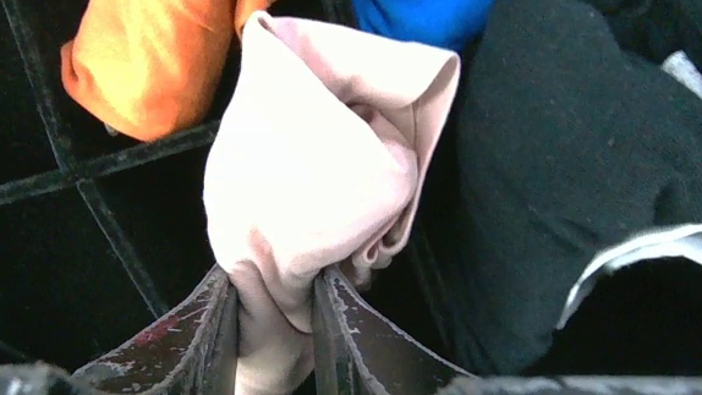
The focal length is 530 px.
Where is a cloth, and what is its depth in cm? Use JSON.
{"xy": [333, 120], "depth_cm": 10.0}
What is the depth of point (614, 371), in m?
0.126
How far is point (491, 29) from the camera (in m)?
0.101
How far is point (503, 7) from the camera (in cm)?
9.9
